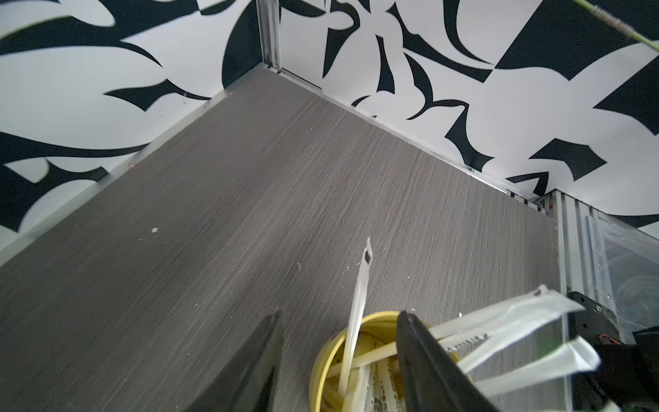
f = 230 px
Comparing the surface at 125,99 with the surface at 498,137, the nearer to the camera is the surface at 125,99.
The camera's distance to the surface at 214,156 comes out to 15.9 inches.
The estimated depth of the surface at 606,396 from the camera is 11.9 inches.
